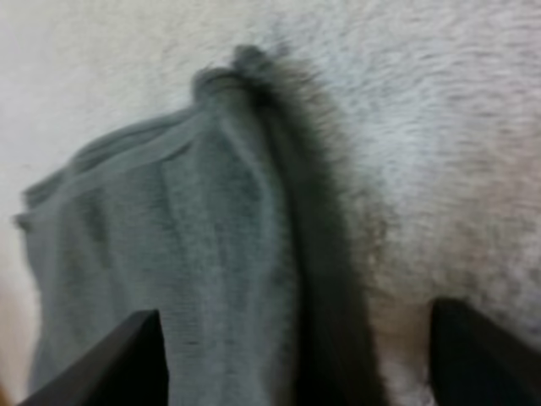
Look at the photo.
viewer distance to pixel (391, 312): 11.6 cm
pixel (311, 279) depth value: 11.8 cm
pixel (391, 312) to pixel (311, 279) straight line: 1.9 cm
